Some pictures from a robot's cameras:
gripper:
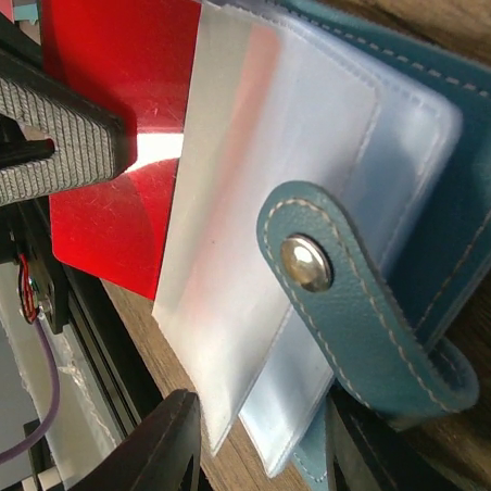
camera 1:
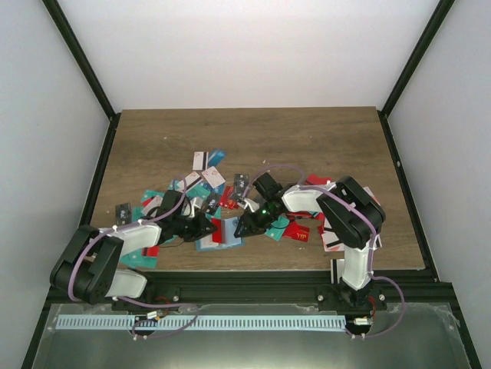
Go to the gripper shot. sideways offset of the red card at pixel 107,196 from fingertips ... 4.2cm left
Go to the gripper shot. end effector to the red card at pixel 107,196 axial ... 3.8cm
